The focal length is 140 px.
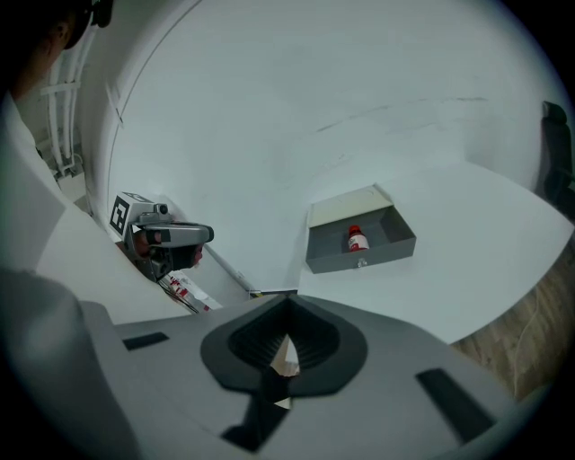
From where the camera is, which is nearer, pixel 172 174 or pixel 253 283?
pixel 172 174

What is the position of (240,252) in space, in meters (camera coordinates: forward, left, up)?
(0.848, 0.313, -0.155)

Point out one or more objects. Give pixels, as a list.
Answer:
- box (346,211)
- bottle (358,240)

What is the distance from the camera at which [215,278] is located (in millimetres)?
865

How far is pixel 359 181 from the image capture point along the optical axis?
479 millimetres

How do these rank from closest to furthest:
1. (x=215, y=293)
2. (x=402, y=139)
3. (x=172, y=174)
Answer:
(x=402, y=139), (x=172, y=174), (x=215, y=293)

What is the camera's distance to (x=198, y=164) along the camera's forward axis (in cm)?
55.3

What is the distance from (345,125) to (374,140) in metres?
0.12

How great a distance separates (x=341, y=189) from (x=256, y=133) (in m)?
0.40

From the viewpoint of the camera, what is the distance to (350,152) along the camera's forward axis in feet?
1.40

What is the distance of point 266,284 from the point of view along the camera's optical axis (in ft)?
3.36

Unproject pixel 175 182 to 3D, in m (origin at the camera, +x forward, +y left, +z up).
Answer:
(0.624, 0.646, 0.266)

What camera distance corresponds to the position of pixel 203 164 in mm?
550

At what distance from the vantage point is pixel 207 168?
0.56 meters

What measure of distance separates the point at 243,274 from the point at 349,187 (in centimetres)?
92.4

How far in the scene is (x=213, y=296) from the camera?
823 mm

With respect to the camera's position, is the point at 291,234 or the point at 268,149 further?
the point at 291,234

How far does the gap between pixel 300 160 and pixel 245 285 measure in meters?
1.04
